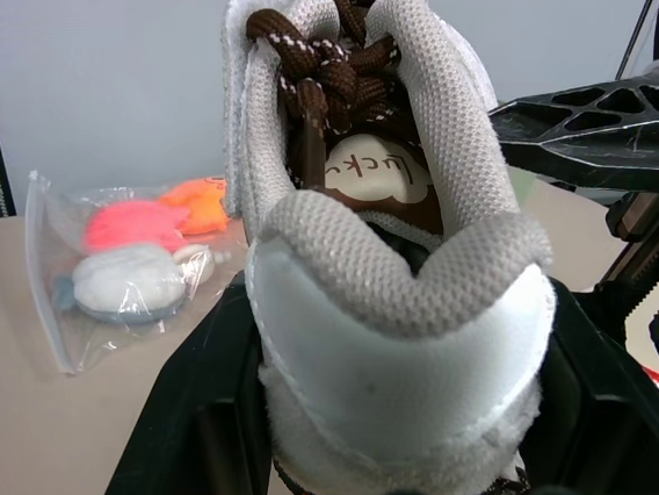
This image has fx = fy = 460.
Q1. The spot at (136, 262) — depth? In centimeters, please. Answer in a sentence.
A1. The spot at (136, 262) is at a depth of 37.5 cm.

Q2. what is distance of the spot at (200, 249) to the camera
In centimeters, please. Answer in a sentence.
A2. The estimated depth of the spot at (200, 249) from the camera is 40.3 cm.

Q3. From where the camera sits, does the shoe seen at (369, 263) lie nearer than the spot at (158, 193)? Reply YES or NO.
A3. YES

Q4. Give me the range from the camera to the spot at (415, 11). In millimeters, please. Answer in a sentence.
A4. From the viewpoint of this photo, the spot at (415, 11) is 86 mm away.

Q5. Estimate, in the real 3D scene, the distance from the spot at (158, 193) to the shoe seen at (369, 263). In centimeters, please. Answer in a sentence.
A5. The distance from the spot at (158, 193) to the shoe seen at (369, 263) is 50.1 cm.

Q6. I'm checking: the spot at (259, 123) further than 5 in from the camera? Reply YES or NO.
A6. NO

